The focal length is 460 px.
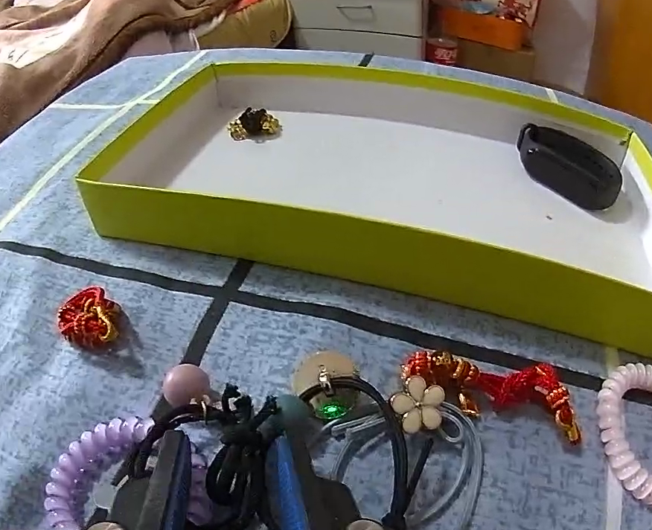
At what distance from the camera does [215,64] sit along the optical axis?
0.282m

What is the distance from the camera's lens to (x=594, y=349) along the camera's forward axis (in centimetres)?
15.5

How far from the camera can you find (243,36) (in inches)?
42.09

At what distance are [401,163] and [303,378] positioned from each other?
0.142 metres

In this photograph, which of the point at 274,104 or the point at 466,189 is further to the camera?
the point at 274,104

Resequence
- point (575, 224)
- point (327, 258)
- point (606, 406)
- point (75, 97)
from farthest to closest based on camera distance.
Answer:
point (75, 97), point (575, 224), point (327, 258), point (606, 406)

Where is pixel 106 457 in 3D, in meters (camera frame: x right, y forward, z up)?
(-0.067, 0.121, -0.059)

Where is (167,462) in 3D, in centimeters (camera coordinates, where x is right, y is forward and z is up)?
(-3.5, 9.2, -4.4)

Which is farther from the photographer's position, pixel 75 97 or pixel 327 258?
pixel 75 97

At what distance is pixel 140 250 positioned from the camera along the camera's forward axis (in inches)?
7.61

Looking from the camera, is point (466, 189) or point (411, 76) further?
point (411, 76)

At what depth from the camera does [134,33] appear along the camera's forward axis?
27.01 inches

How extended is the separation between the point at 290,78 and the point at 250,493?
247mm

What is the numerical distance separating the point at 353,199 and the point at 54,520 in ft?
0.588

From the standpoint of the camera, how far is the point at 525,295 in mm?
154

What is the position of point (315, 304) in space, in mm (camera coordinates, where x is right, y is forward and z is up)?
(-4, 167, -14)

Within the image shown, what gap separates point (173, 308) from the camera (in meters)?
0.167

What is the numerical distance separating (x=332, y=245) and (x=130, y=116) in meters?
0.222

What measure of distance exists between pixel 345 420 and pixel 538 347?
0.079m

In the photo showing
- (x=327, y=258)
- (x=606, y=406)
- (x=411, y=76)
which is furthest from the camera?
(x=411, y=76)

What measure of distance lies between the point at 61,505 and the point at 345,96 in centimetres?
26.2

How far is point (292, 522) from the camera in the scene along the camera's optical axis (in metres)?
0.081

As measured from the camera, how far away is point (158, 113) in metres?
0.238
